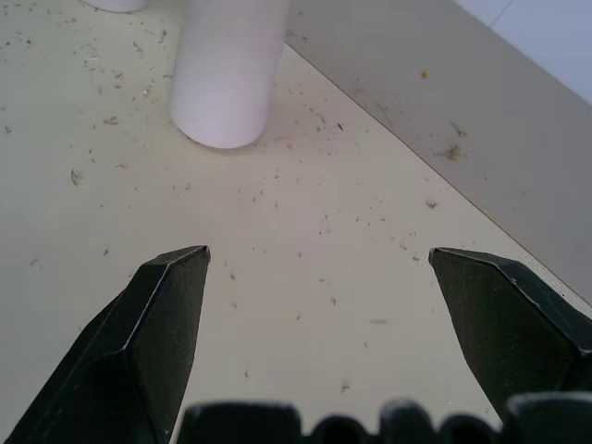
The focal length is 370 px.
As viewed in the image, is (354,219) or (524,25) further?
(524,25)

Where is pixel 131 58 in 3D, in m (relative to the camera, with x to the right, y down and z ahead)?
(-0.143, -0.145, 0.324)

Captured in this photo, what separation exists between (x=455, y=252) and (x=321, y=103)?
0.319 metres

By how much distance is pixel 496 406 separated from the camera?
0.247ft

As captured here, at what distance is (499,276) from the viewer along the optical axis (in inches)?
2.95

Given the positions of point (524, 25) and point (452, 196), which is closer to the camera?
point (452, 196)

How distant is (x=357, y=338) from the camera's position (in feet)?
0.816

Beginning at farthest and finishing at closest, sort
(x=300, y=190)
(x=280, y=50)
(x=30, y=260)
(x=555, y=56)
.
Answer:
1. (x=555, y=56)
2. (x=300, y=190)
3. (x=280, y=50)
4. (x=30, y=260)

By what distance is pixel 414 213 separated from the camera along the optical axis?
341 mm

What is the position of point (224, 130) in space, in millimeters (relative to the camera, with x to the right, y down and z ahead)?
(-52, -70, 284)

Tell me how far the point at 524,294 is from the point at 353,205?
0.254 m

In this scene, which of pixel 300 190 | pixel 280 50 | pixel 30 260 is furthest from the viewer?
pixel 300 190

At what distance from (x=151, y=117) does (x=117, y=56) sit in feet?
0.242

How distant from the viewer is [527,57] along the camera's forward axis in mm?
598

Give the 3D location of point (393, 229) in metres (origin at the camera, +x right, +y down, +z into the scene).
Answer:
(0.089, 0.008, 0.319)

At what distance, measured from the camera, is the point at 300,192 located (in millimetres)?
309

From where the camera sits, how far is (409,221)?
33.2 cm

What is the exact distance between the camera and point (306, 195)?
31.0cm

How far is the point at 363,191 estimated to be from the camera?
1.095 feet

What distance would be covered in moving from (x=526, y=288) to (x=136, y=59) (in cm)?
35.3

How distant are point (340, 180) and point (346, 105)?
0.359ft

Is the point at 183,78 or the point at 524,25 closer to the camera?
the point at 183,78

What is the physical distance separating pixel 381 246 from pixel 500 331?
0.763 feet
